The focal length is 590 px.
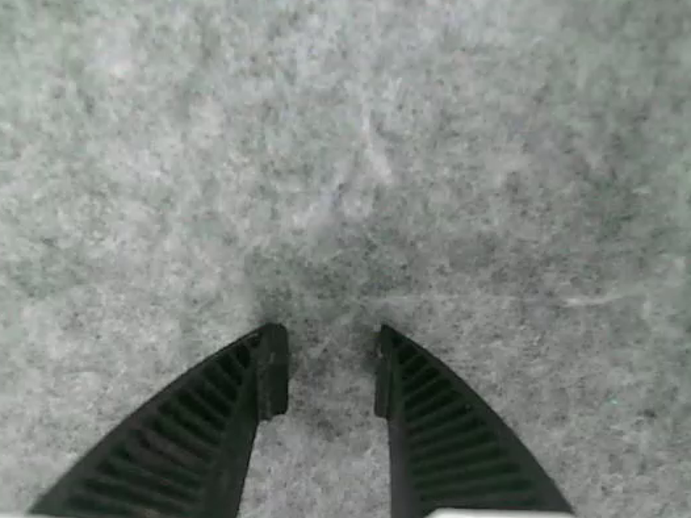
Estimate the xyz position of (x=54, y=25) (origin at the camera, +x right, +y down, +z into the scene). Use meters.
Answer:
(-0.054, -0.043, 0.107)

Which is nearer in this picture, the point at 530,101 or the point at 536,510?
the point at 536,510

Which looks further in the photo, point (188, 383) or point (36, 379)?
point (36, 379)

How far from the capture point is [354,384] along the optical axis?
0.133 meters

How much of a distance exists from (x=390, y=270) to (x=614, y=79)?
5.6cm

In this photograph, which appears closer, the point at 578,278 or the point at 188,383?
the point at 188,383

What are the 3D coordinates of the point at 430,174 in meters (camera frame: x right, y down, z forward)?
(0.017, -0.017, 0.120)

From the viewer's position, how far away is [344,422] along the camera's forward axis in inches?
5.33

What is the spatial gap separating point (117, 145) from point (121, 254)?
2.2 cm

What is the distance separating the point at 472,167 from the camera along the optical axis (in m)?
0.120

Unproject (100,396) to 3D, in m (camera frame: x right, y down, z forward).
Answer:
(-0.054, 0.030, 0.130)

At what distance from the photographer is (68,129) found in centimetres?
11.2

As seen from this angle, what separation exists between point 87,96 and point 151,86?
13mm

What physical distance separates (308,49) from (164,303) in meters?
0.059

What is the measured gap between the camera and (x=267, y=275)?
0.124 metres

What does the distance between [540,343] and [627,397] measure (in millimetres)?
24

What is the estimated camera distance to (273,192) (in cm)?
11.9

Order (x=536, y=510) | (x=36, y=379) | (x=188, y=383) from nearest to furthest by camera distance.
(x=536, y=510)
(x=188, y=383)
(x=36, y=379)

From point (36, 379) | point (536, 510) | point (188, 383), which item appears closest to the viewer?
point (536, 510)

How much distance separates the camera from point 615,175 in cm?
12.2

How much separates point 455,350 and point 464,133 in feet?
0.153

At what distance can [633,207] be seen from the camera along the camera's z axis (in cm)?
12.4

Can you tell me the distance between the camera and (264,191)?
0.119m
